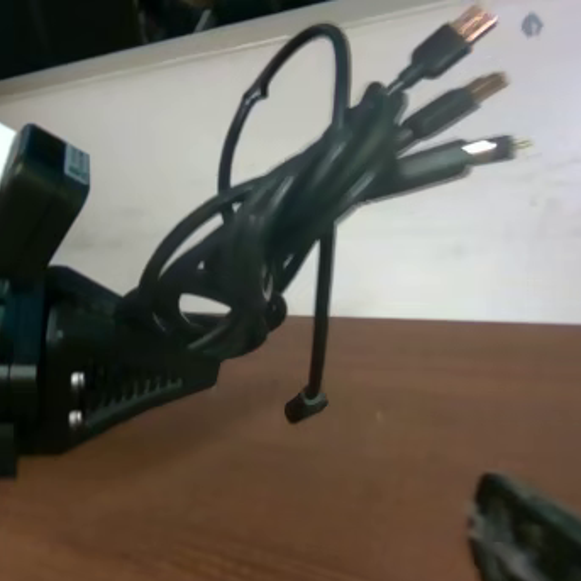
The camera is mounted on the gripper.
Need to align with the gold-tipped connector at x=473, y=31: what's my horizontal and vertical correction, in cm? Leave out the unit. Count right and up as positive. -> (9.7, 7.9)
